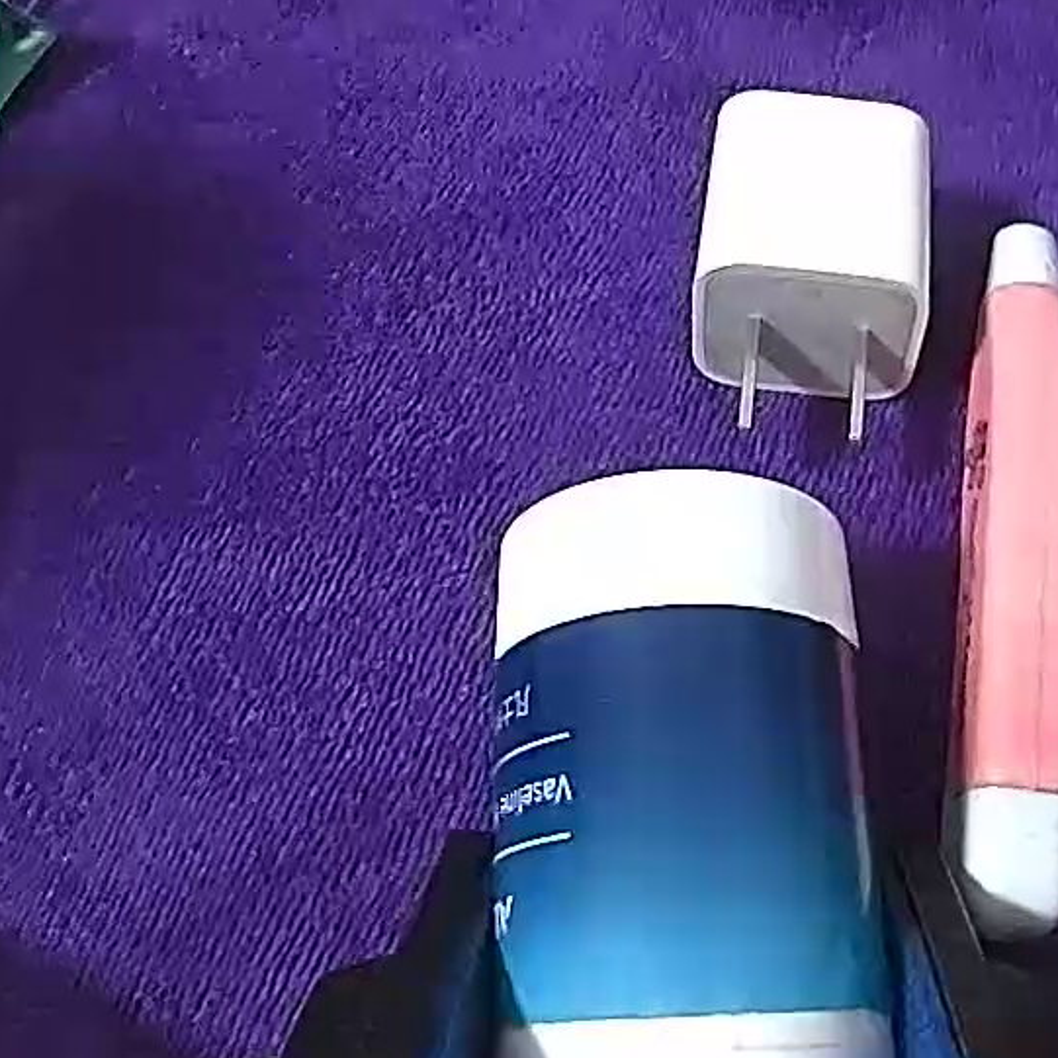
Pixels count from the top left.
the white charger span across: 27 mm
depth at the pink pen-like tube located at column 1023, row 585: 124 mm
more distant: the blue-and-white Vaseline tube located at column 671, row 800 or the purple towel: the purple towel
